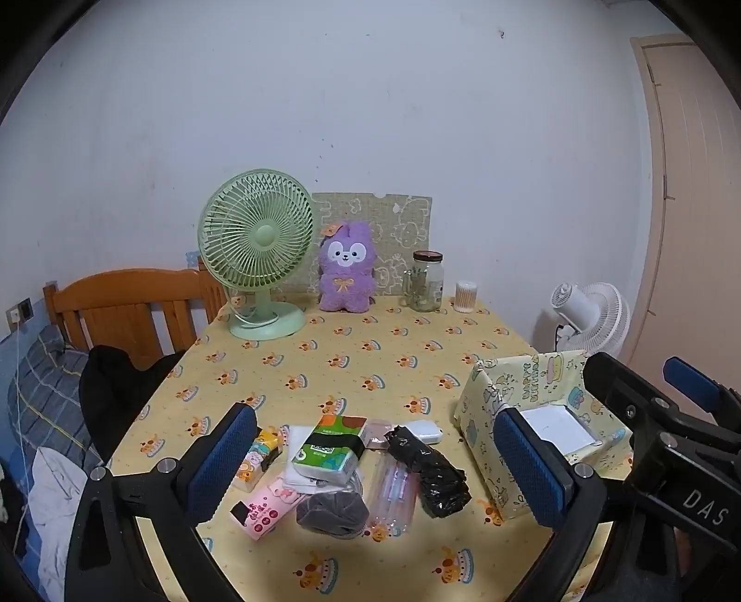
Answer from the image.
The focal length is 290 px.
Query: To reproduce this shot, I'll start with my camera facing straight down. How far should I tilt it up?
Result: approx. 70°
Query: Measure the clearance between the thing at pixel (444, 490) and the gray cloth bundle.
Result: approx. 63 mm
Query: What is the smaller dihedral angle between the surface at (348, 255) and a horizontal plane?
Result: approx. 53°
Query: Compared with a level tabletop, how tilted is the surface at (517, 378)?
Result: approx. 84°
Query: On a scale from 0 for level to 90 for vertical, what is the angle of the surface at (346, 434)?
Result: approx. 13°
